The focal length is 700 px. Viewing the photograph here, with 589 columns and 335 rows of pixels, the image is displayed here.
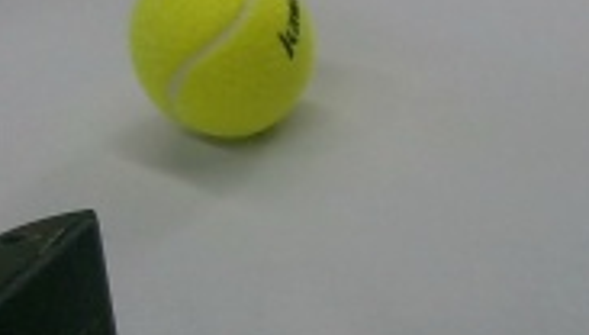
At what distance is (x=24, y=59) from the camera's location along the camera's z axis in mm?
358

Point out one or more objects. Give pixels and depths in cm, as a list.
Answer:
- ball [217, 43]: 24.3 cm

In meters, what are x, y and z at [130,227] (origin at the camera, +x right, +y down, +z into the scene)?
(-0.055, 0.021, 0.246)

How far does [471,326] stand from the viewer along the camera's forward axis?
191mm

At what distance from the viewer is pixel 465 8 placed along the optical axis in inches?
14.17

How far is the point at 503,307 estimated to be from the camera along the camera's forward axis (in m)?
0.195

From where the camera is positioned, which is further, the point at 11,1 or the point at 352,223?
the point at 11,1

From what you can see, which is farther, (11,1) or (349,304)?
(11,1)

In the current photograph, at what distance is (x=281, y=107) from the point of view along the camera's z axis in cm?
26.2

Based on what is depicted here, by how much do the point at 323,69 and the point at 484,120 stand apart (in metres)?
0.081

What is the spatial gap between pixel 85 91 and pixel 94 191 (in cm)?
7.6

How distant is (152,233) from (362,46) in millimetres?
147

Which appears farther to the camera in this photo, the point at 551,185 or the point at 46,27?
the point at 46,27

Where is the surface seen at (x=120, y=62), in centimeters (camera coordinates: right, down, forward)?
(-7.9, -4.7, 34.5)

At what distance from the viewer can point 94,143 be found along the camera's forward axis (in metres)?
0.291

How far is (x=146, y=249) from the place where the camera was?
23.6 cm

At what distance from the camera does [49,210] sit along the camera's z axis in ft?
0.849

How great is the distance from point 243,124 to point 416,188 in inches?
2.63
